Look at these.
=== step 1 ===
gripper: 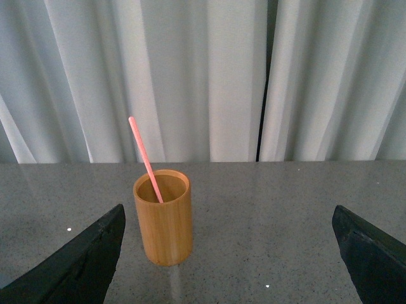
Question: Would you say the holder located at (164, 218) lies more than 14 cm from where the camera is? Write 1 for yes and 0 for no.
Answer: 1

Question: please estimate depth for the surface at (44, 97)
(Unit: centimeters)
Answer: 60.7 cm.

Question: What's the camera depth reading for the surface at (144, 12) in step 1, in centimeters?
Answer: 46.2 cm.

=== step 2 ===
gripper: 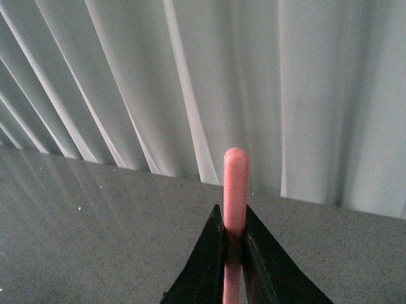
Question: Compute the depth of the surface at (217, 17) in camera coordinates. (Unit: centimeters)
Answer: 37.9 cm.

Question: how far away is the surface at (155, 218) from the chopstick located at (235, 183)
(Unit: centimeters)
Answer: 49.7 cm.

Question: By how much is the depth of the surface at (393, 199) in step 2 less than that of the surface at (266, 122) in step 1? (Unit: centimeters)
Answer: 19.4 cm.

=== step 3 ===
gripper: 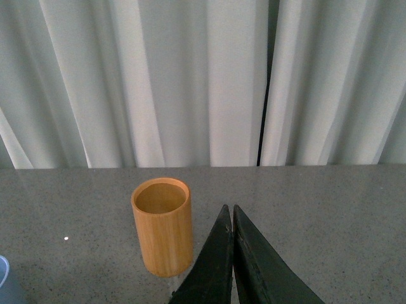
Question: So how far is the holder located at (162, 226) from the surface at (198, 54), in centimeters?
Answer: 37.2 cm.

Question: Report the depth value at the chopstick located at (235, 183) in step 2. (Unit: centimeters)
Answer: 8.0 cm.

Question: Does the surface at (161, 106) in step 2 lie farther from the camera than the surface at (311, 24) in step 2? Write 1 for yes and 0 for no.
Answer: 1

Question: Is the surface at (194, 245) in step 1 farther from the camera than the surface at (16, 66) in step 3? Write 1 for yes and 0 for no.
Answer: 0

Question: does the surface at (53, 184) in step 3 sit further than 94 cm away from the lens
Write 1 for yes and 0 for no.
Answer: 0

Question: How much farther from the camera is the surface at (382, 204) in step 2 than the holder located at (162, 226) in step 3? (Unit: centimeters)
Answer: 10.5 cm.

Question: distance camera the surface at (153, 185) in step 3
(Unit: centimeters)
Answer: 37.0 cm.

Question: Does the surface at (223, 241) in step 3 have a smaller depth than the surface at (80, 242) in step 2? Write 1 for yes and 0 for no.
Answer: 1

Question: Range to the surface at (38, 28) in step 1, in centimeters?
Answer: 53.4 cm.

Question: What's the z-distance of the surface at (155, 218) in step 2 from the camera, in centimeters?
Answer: 54.6 cm.

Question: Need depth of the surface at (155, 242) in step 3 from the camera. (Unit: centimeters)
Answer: 33.7 cm.

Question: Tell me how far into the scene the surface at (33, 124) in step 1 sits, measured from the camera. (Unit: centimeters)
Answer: 60.7 cm.

